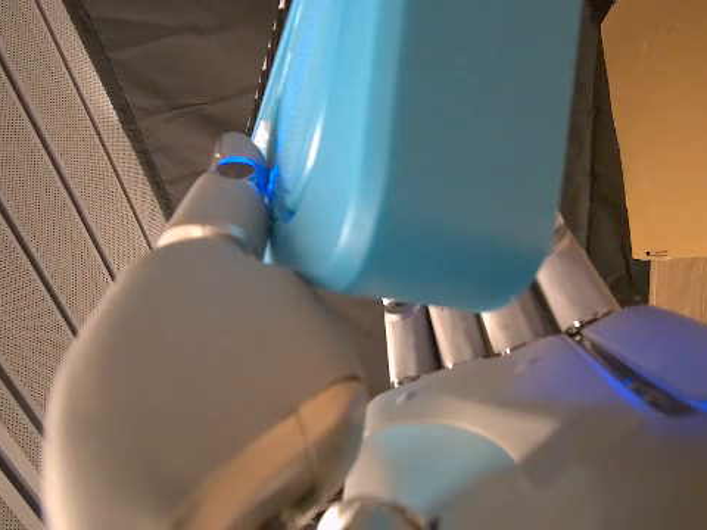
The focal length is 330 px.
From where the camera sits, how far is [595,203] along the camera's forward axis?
484 mm

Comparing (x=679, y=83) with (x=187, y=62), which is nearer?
(x=679, y=83)

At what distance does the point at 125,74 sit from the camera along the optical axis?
0.635 m

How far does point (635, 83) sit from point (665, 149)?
8.4 centimetres

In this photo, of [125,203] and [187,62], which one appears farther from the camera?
[125,203]

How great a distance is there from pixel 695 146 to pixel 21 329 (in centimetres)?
157.1

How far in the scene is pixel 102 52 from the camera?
2.072 ft

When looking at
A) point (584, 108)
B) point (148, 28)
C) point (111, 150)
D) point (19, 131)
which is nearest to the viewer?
point (584, 108)

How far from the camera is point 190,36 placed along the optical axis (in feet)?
1.899

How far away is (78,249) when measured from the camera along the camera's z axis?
1.298 meters

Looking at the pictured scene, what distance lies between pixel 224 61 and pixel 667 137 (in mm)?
617

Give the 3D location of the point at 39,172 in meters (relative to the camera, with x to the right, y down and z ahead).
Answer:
(-1.010, -0.271, 1.236)

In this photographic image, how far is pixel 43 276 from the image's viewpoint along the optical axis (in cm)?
119.5

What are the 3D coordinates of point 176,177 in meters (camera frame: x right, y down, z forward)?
(-0.329, -0.150, 0.681)

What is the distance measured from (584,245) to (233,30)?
2.133 feet

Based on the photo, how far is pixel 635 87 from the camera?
330 mm

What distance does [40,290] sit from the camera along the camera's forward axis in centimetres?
117.7

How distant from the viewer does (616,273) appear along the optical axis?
507mm

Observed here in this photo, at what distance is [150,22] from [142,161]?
0.214m

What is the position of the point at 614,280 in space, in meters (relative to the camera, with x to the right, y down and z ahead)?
(0.457, 0.025, 0.511)

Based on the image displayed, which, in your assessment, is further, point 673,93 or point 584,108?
point 584,108

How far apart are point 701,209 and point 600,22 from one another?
295 mm

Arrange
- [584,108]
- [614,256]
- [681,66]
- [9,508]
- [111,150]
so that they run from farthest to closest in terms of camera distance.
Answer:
[111,150] > [9,508] > [614,256] > [584,108] > [681,66]
